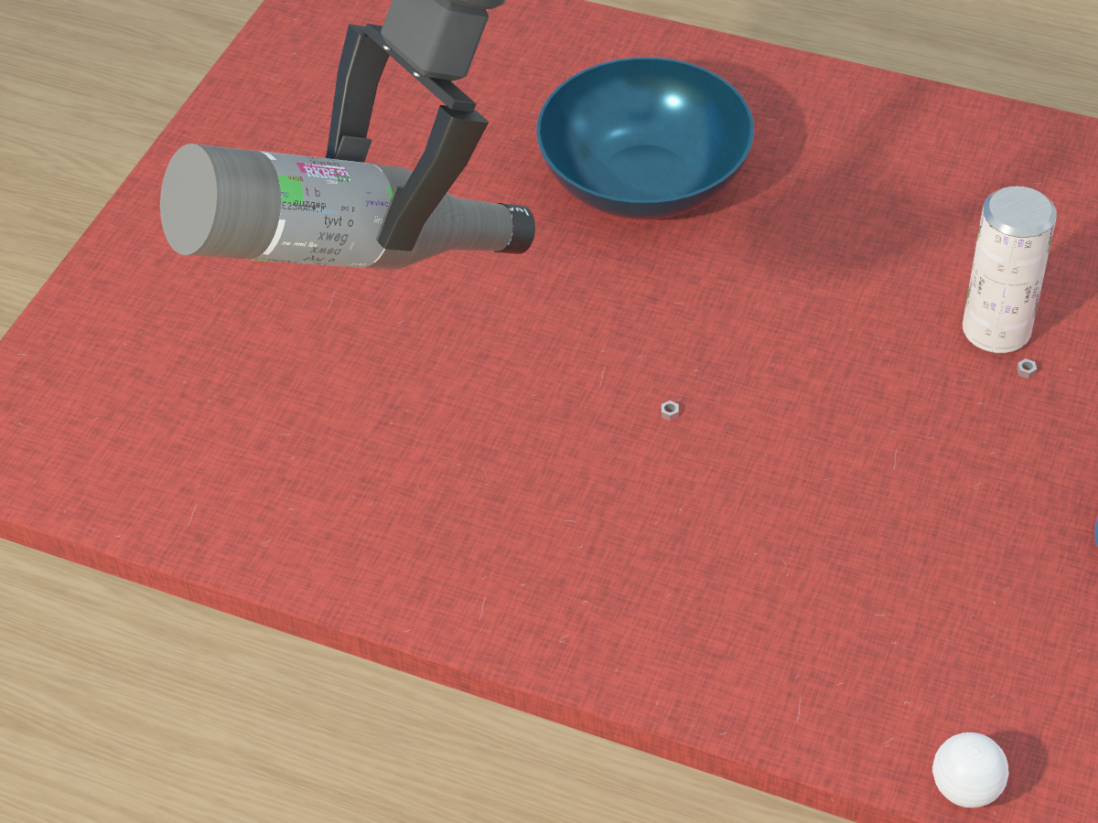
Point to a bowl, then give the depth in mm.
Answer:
(645, 136), 1759 mm

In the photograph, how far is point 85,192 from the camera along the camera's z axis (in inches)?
122.36

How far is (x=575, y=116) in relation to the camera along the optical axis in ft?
5.728

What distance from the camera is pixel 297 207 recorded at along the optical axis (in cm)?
112.0

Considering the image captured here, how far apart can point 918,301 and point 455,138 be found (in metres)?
0.627

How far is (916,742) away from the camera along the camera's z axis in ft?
4.496

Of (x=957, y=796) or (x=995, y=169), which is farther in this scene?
(x=995, y=169)

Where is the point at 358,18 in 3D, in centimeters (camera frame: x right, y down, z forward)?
(-17.5, -36.0, 188.4)

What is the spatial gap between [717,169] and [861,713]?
20.80 inches

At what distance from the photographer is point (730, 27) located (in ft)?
10.857

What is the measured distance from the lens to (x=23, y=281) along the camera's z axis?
299.0cm

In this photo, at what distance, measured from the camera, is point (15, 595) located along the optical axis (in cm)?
262.4

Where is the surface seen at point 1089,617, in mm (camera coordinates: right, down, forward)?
(375, 143, 1431)

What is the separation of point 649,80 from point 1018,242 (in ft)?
1.310

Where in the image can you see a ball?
(971, 770)

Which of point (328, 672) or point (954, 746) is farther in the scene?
point (328, 672)

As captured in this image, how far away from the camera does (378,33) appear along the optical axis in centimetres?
116.4

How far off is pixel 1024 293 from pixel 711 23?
1.862 metres

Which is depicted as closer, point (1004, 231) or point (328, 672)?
point (1004, 231)
